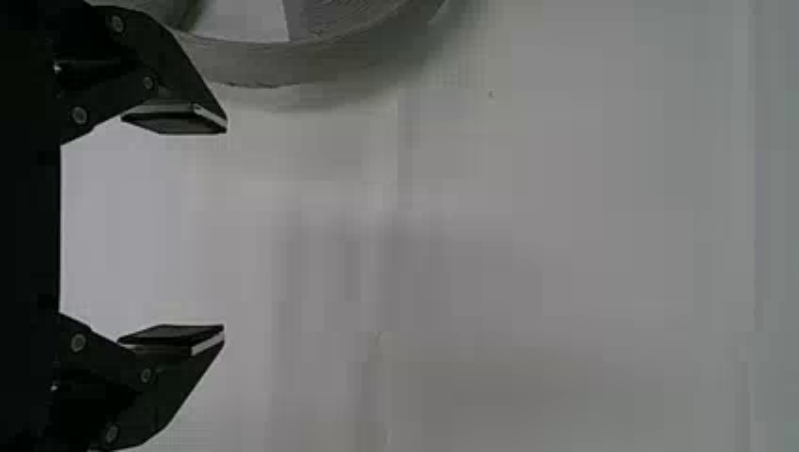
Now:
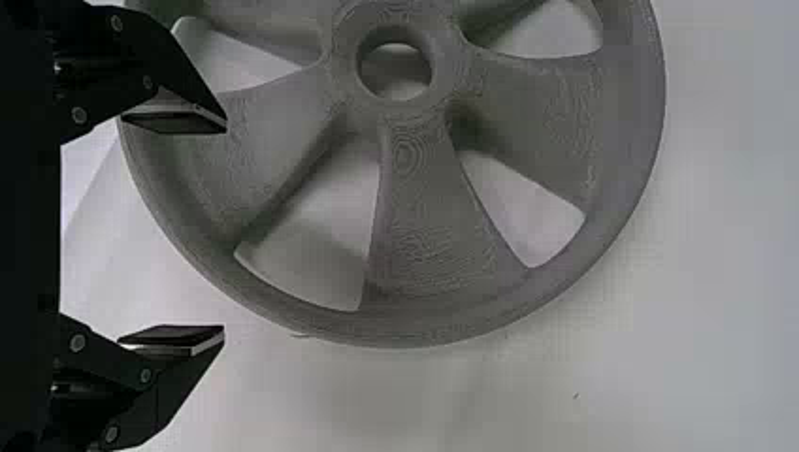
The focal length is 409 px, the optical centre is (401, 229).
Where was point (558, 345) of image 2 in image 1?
[466, 64]
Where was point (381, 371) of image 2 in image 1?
[330, 123]
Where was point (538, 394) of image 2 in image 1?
[461, 106]
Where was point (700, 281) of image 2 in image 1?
out of view
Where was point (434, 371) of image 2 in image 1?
[374, 111]
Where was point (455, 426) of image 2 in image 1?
[405, 149]
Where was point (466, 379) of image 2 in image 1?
[402, 110]
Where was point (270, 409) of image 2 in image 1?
[246, 182]
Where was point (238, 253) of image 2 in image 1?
hidden
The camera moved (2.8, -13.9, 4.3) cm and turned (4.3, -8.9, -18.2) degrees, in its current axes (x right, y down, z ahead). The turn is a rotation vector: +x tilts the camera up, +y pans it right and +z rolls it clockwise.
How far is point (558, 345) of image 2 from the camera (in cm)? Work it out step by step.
In image 1: (466, 64)
Lens distortion: small
With the camera's turn undone = (466, 64) rotated by (-4.3, 8.9, 18.2) degrees = (575, 130)
Disparity in y = 130 - 345 = -215 px
Pixels from centre = 130 - 229 = -99 px
Depth = (focal length * move down - pixels from centre * move ahead) / disparity = (409 * (-13.9) - (-99) * 4.3) / (-215) = (-5685.1 - (-425.7)) / (-215) = -5259.4 / (-215) = 24.5 cm
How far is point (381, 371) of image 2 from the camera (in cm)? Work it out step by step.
In image 1: (330, 123)
Lens distortion: small
With the camera's turn undone = (330, 123) rotated by (-4.3, 8.9, 18.2) degrees = (425, 149)
Disparity in y = 149 - 371 = -222 px
Pixels from centre = 149 - 229 = -80 px
Depth = (focal length * move down - pixels from centre * move ahead) / disparity = (409 * (-13.9) - (-80) * 4.3) / (-222) = (-5685.1 - (-344)) / (-222) = -5341.1 / (-222) = 24.1 cm
